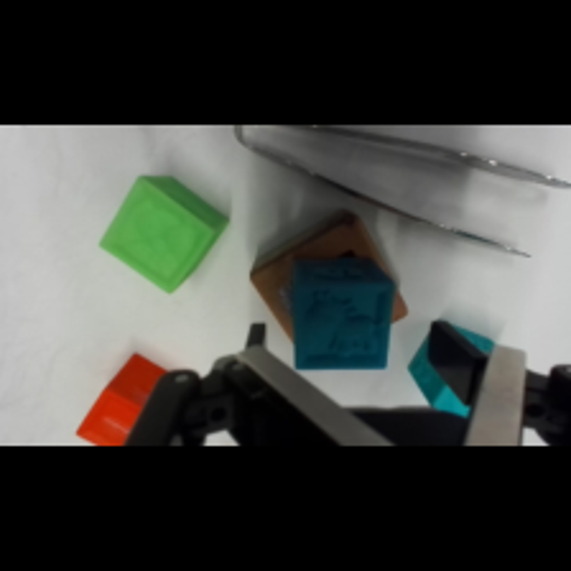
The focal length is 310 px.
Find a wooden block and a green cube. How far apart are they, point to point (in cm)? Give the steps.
Wooden block: pixel (342, 235), depth ≈ 20.3 cm
Green cube: pixel (164, 230), depth ≈ 19.5 cm
Offset across the image ≈ 11.4 cm
Depth offset = 20.3 - 19.5 = 0.8 cm
Total distance = sqrt(offset across the image^2 + depth offset^2) = sqrt(11.4^2 + 0.8^2) = 11.4 cm
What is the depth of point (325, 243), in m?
0.205
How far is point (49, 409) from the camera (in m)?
0.300
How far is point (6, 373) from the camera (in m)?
0.287
